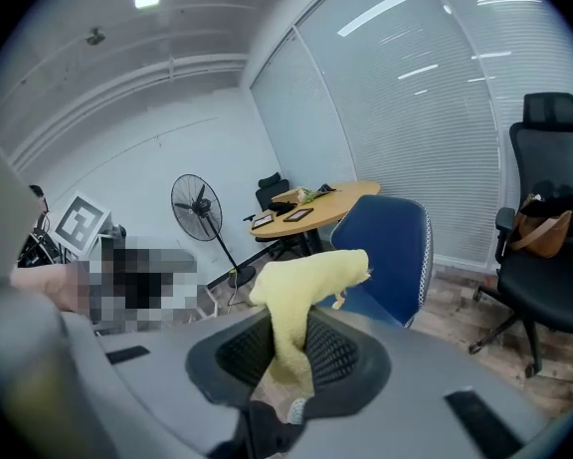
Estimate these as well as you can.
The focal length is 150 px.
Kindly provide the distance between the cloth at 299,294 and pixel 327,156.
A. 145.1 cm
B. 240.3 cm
A. 145.1 cm

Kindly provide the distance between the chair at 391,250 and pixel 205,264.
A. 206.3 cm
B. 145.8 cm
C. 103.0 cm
A. 206.3 cm

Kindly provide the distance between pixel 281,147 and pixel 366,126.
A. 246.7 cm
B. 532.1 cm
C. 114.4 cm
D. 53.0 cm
C. 114.4 cm

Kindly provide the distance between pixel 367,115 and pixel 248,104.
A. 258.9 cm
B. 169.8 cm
B. 169.8 cm

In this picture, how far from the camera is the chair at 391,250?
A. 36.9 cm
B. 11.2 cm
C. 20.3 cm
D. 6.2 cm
A. 36.9 cm

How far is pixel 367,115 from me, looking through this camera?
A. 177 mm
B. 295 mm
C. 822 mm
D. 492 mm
C. 822 mm

